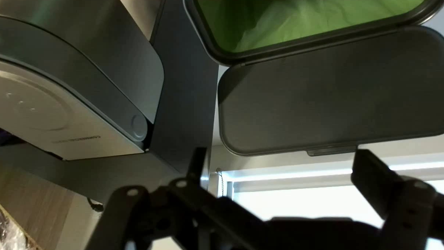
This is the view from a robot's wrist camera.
[request] What's the distance from my viewpoint to the liner located at (322, 17)? (Unit: millimetres) Format: JSON
[reply] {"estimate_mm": 308}
[request] How far away from the viewer does the surface at (21, 139) sit? (Unit: millimetres) Format: JSON
[reply] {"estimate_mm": 299}
[request] Depth reading at the surface at (76, 86)? (Unit: millimetres) Format: JSON
[reply] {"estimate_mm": 220}
[request] Need depth of the surface at (4, 30) from the camera. (Unit: millimetres) Format: JSON
[reply] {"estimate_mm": 197}
[request] Find the distance between the surface at (378, 202) and the camera. (Unit: millimetres) Format: JSON
[reply] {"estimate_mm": 129}
[request] Is it the case that the surface at (181, 163) lies farther from the camera than the surface at (362, 135)? Format: JSON
[reply] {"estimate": true}
[request] How far back from the lens is the surface at (181, 64)? (Unit: millimetres) Format: JSON
[reply] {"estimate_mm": 385}
